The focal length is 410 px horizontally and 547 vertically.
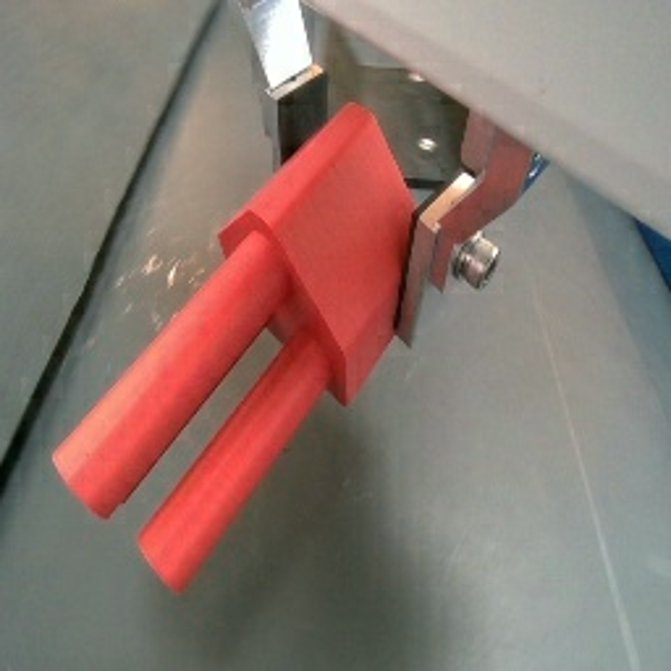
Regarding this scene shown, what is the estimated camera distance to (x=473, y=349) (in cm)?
21.4

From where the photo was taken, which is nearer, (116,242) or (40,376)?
(40,376)

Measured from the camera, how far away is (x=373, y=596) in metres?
0.156

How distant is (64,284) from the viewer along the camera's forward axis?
0.688ft

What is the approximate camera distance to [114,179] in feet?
0.826

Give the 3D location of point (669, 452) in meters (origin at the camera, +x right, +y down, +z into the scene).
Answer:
(0.158, 0.040, 0.188)

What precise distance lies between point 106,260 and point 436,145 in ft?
0.727

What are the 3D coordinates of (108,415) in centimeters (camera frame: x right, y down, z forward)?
(-5.1, 1.4, 9.6)

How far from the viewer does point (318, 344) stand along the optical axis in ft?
0.411

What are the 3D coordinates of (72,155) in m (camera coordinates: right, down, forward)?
(-0.148, -0.079, 0.235)

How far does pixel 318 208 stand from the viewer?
0.113m

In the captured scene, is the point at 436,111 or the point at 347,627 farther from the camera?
the point at 436,111

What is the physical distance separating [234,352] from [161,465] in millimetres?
93

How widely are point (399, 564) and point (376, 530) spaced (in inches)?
0.53

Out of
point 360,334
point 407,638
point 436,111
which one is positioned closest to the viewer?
point 360,334

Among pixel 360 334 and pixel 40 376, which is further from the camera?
pixel 40 376

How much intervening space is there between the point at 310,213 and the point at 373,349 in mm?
39

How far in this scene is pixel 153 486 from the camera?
175mm

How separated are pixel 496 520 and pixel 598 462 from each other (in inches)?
2.21

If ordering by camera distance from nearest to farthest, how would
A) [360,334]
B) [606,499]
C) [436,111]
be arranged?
[360,334], [606,499], [436,111]

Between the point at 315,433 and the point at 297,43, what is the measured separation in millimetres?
119

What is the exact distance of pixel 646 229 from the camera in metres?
0.259

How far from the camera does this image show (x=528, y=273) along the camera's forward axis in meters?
0.242
